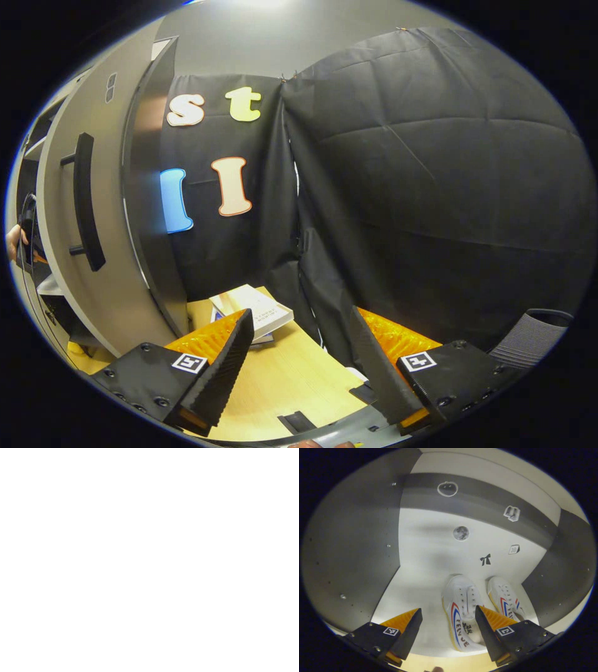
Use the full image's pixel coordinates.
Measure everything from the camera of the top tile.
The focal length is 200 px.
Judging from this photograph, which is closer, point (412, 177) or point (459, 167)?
point (459, 167)

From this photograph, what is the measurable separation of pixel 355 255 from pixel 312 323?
59.0cm

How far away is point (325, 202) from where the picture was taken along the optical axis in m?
0.84

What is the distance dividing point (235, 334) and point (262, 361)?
49.3 centimetres

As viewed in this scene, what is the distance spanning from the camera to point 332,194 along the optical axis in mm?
796

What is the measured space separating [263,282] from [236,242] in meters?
0.31

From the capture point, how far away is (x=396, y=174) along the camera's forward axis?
507 mm

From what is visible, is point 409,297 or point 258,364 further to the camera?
point 409,297

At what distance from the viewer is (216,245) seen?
0.87m

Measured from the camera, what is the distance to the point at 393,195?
53.8 cm

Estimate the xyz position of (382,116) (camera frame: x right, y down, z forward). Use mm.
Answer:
(250, -368, 479)

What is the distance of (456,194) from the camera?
0.37 meters

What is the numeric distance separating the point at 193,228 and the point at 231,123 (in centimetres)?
60.4

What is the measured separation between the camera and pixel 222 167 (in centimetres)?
84.7

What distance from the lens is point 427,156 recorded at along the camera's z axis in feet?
1.35

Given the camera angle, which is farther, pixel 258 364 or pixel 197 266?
pixel 197 266

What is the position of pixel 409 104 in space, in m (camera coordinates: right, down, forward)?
(0.307, -0.380, 0.395)
